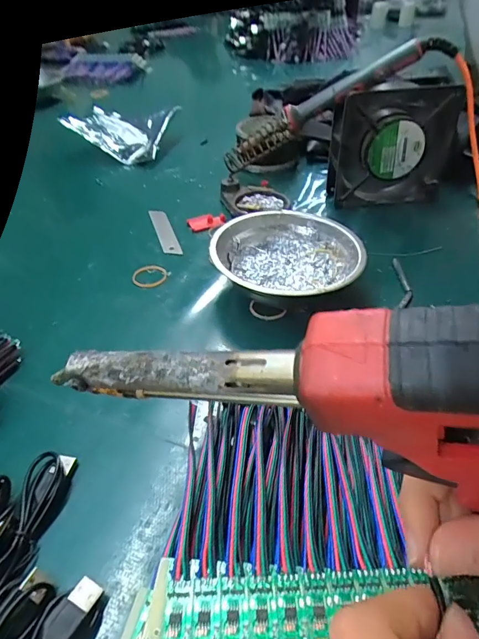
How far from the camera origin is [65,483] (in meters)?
0.24

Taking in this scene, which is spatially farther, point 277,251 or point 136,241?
point 136,241

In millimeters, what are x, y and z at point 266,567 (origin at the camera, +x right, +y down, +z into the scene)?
(12, 114, 191)

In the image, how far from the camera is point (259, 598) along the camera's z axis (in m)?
0.18

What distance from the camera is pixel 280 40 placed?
120.6 cm

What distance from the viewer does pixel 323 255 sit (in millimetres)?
387

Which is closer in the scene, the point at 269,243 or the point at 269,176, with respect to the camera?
the point at 269,243

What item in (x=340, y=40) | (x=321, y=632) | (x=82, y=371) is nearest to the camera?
(x=82, y=371)

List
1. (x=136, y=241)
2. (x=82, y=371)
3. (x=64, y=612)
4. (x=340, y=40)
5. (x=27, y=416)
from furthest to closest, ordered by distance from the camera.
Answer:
(x=340, y=40)
(x=136, y=241)
(x=27, y=416)
(x=64, y=612)
(x=82, y=371)

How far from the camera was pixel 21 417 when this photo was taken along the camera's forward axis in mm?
284

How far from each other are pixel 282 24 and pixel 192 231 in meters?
1.07

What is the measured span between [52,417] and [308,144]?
0.50 m

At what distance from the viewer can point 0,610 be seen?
0.19 metres

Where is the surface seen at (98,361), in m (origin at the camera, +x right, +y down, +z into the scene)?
(-0.048, 0.014, 0.142)

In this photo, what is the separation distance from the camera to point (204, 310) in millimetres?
366

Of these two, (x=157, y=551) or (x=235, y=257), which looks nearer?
(x=157, y=551)

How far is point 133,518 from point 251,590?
0.08 meters

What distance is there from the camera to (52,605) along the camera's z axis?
19.2 centimetres

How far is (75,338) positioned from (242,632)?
0.25m

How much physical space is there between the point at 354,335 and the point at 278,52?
4.494 ft

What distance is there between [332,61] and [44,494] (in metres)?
1.41

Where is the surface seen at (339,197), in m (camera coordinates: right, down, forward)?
(0.114, -0.139, 0.475)

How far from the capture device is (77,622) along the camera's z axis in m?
0.19
